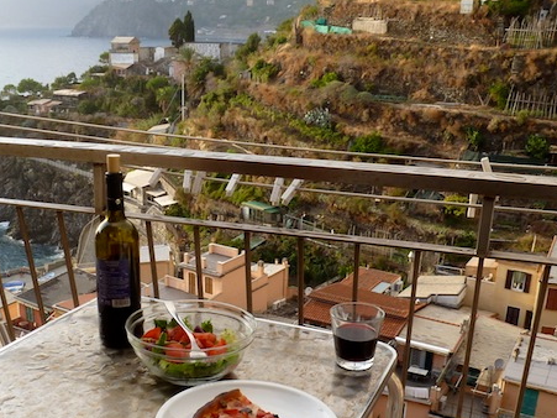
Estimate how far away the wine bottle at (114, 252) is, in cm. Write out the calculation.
Opposite edges: (114, 154), (119, 350)
Actual size ~ 36.1 cm
Size in pixels = sqrt((119 - 114)**2 + (350 - 154)**2) = 196 px
Focal length ~ 640 px
Distance = focal length * actual size / size in pixels = 640 * 36.1 / 196 = 117.9 cm
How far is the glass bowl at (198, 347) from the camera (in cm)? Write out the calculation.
Opposite edges: (126, 335), (254, 335)
Actual size ~ 21.1 cm
Size in pixels = 254 - 126 = 128 px
Distance = focal length * actual size / size in pixels = 640 * 21.1 / 128 = 105.5 cm
